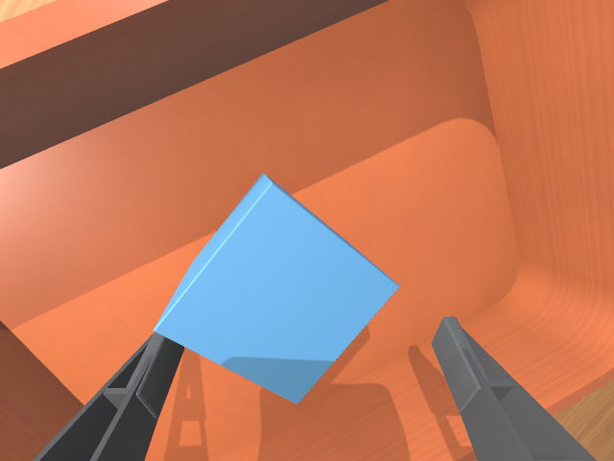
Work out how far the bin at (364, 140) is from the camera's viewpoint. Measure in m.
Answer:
0.119 m
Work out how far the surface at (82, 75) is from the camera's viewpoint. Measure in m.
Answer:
0.063 m
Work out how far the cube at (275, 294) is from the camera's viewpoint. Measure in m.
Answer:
0.074 m
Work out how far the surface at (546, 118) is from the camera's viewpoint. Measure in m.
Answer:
0.106 m
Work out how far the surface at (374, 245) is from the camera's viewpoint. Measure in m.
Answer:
0.132 m
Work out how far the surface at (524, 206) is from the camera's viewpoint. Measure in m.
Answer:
0.134 m
